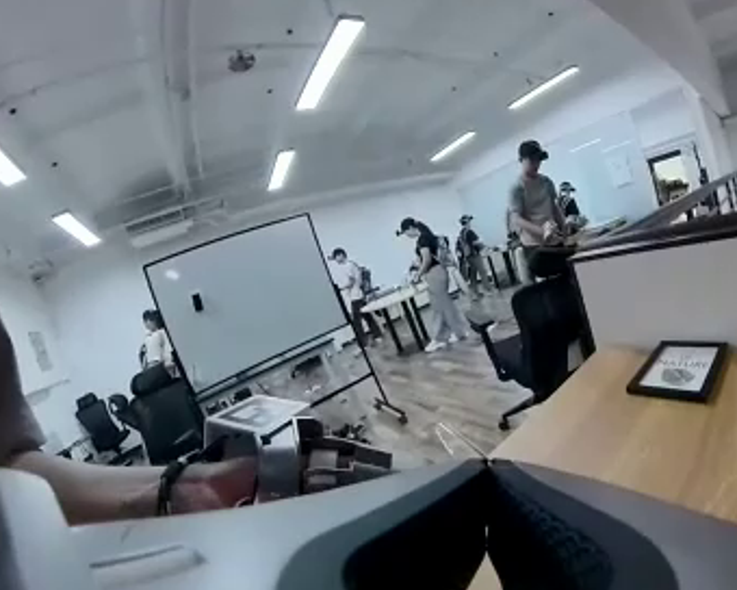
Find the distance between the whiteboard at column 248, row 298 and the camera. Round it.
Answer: 2.5 meters
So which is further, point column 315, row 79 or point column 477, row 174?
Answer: point column 477, row 174
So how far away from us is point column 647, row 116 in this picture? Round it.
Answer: 3.5 meters
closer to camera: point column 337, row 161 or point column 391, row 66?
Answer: point column 391, row 66
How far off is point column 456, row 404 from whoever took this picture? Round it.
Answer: 2.4 meters
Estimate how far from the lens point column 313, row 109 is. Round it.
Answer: 4.7 meters
